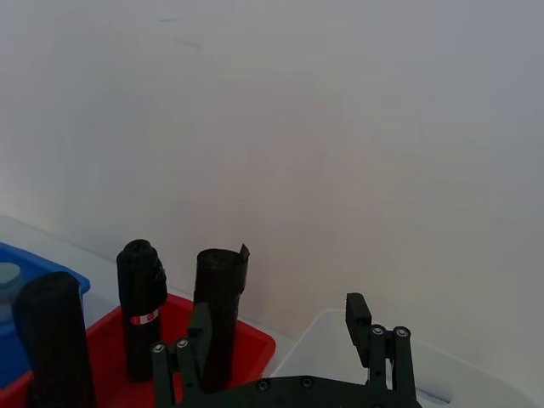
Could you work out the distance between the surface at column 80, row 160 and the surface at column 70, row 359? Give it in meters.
That's roughly 0.353 m.
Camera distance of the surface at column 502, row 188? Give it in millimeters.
300 mm, roughly.
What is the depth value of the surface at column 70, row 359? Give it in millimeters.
I'd estimate 257 mm.
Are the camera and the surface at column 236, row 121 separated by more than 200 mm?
Yes
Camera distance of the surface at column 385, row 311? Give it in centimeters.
Maybe 39.0 cm.
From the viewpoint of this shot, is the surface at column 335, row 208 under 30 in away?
Yes
